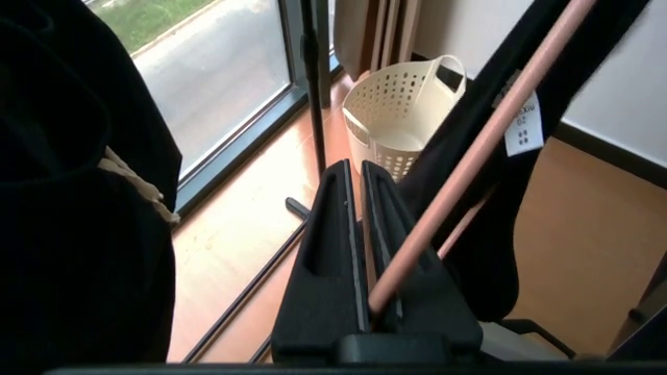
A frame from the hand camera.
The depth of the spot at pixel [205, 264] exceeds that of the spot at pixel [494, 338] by 0.392 meters.
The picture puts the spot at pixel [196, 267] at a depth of 1.199 meters.
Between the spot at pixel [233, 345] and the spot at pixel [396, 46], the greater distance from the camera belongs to the spot at pixel [396, 46].
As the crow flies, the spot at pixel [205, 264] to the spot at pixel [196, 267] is 0.034 meters.
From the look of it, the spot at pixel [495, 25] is 1.194 meters from the camera.
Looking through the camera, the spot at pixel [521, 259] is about 1.180 meters away.
